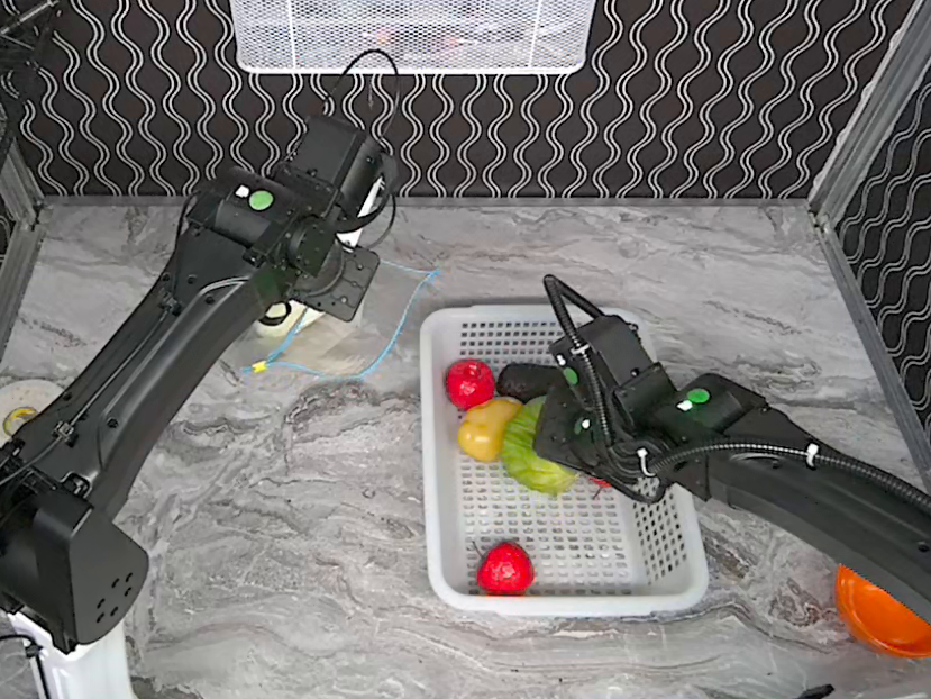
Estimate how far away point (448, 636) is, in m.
0.849
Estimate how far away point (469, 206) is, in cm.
123.9
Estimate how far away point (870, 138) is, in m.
1.144
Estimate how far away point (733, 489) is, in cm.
56.6
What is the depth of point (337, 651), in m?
0.841
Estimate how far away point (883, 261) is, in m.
1.140
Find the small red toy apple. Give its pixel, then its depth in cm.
(471, 383), 97.1 cm
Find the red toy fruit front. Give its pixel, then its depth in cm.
(504, 569), 83.3 cm
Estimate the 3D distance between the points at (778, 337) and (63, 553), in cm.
93.7
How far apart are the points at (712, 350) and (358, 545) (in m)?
0.517
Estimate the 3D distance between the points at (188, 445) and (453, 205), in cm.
52.7
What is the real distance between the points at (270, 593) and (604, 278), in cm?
60.2
